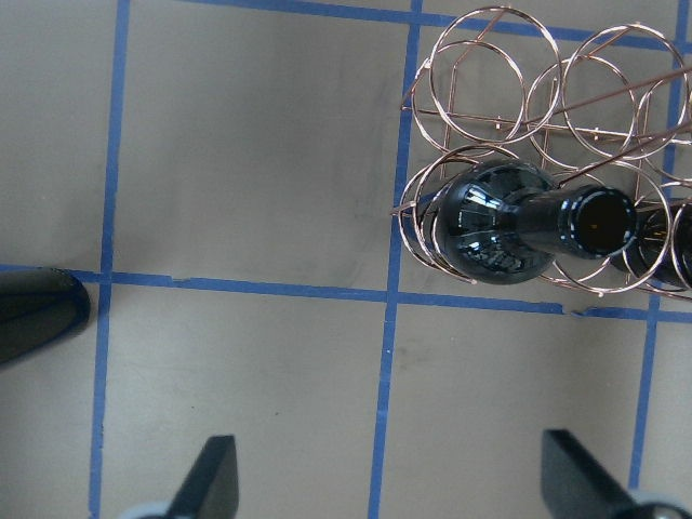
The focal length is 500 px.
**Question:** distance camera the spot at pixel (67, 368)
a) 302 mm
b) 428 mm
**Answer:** b

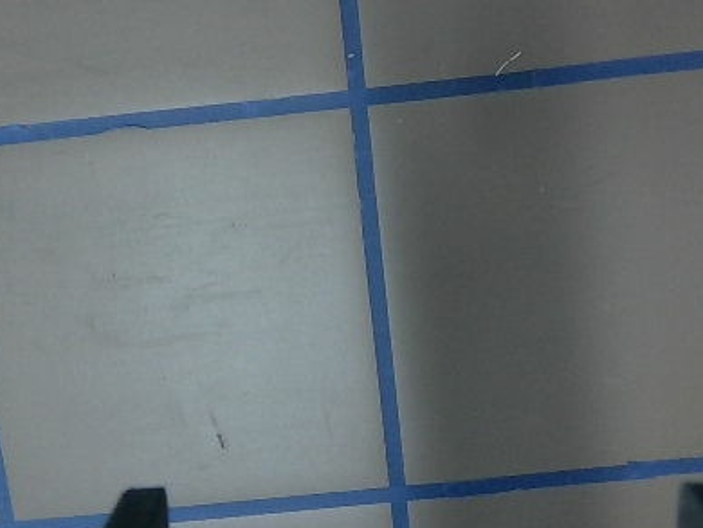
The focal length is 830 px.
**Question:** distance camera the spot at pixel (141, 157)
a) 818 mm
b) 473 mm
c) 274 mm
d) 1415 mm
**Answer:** b

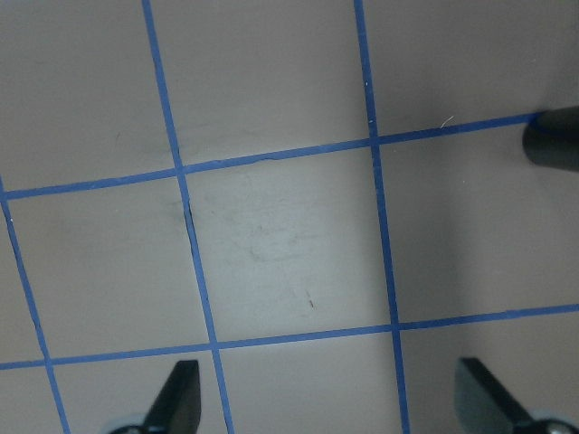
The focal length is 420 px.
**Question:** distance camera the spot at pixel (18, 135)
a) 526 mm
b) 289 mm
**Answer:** a

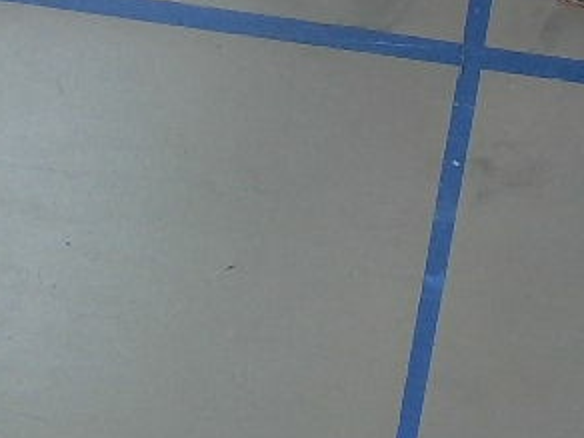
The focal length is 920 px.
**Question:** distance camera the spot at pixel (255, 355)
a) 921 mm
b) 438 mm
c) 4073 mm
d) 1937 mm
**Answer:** b

